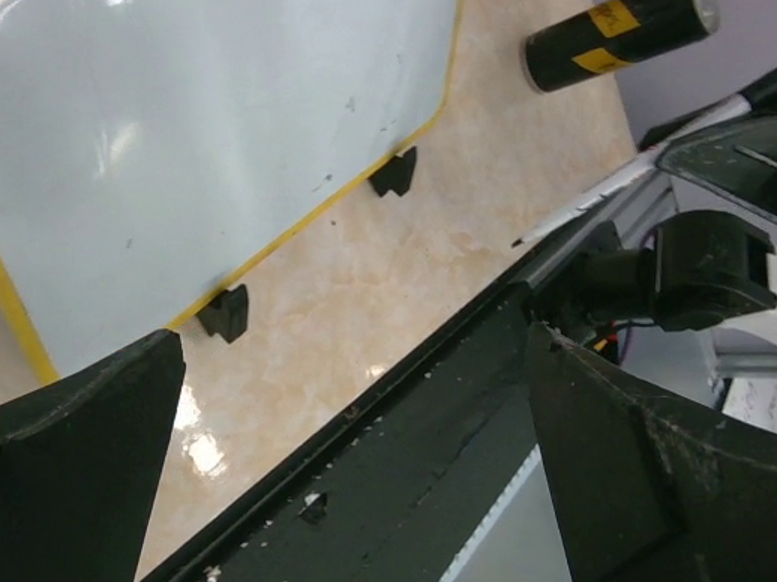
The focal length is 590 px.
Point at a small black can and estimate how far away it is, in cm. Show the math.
Position in the image: (671, 11)
Edge pixels: (607, 1), (633, 62)
Span in the image = √((633 − 607)² + (62 − 1)²) = 66 px
Physical span ≈ 5.3 cm
Distance = focal length × physical span / span in the image = 590 × 5.3 / 66 = 47.4 cm
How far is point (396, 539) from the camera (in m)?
0.35
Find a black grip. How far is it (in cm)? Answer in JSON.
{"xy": [764, 96], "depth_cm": 28.0}
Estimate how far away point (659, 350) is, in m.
0.67
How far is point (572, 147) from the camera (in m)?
0.58
